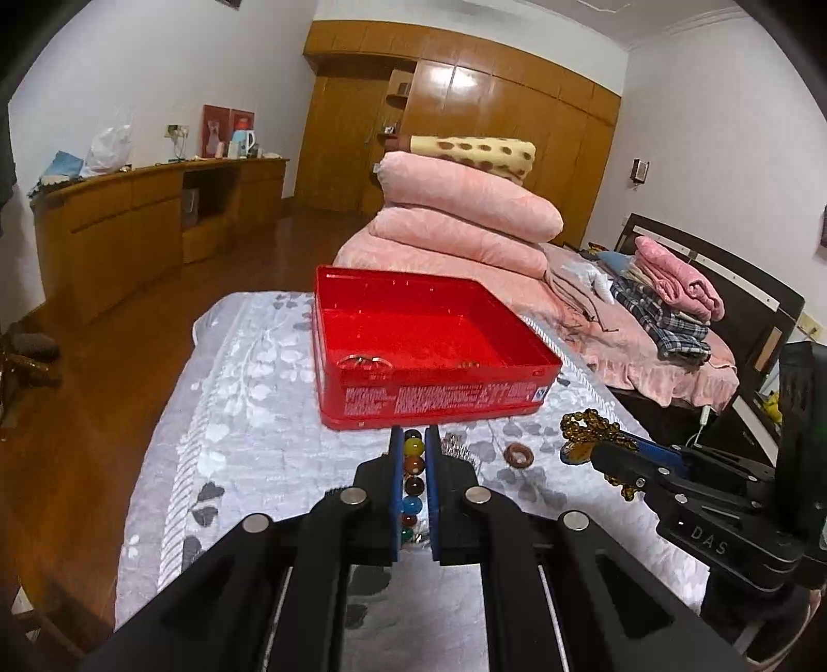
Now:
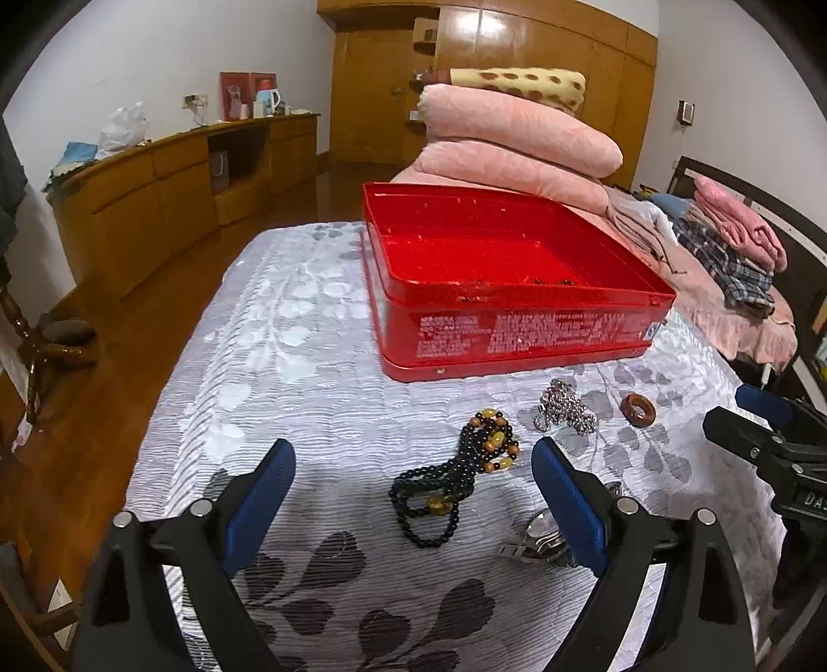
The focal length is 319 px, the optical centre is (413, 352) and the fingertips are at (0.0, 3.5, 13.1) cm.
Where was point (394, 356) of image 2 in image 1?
[329, 412]
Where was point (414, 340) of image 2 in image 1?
[342, 403]
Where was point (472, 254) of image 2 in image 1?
[401, 328]
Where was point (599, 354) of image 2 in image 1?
[491, 413]
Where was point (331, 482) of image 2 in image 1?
[284, 493]
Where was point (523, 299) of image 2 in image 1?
[419, 377]
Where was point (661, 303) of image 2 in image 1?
[545, 373]
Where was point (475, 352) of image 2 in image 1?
[385, 412]
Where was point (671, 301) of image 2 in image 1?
[564, 368]
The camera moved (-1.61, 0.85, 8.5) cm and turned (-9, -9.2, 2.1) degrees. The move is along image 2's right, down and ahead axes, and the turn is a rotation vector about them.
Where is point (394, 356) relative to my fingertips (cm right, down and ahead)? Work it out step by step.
Match in image 1: (329, 412)
Lens distortion: too large to triangulate
Estimated depth: about 18.1 cm
Right of the camera = (x - centre x) * depth / focal length = (394 - 413) * 18.1 / 319 = -1.1 cm
Down from the camera = (y - centre y) * depth / focal length = (356 - 352) * 18.1 / 319 = 0.2 cm
Offset = (right, down, depth) - fingertips = (-1.1, 0.2, 18.1) - (0.0, 3.5, 13.1) = (-1.1, -3.3, 5.0) cm
If I closed now, would that point be between the fingertips? no
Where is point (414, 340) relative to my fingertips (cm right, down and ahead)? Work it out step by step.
Match in image 1: (342, 403)
Lens distortion: too large to triangulate
Estimated depth: about 17.1 cm
Right of the camera = (x - centre x) * depth / focal length = (414 - 413) * 17.1 / 319 = 0.1 cm
Down from the camera = (y - centre y) * depth / focal length = (340 - 352) * 17.1 / 319 = -0.6 cm
Offset = (right, down, depth) - fingertips = (0.1, -0.6, 17.1) - (0.0, 3.5, 13.1) = (0.1, -4.1, 4.0) cm
If I closed now, would that point be between the fingertips? no
